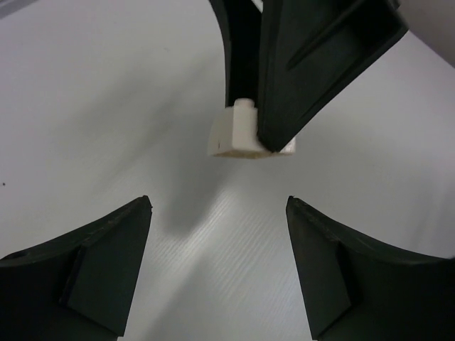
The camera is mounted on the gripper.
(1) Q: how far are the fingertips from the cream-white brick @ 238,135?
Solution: 1.7 inches
